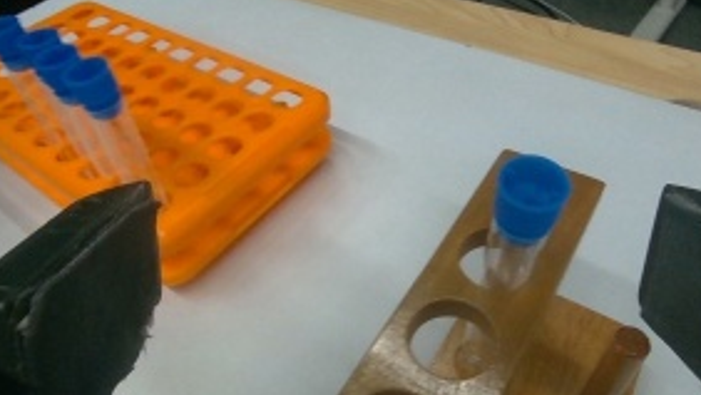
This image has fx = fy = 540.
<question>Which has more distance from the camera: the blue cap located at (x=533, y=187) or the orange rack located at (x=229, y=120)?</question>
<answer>The orange rack, by depth.</answer>
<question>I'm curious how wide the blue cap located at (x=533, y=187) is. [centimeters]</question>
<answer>roughly 1.4 cm</answer>
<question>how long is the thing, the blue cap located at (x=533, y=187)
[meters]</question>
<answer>I'd say 0.020 m.</answer>
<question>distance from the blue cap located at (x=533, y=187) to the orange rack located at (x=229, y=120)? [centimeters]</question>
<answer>I get 18.8 cm.</answer>
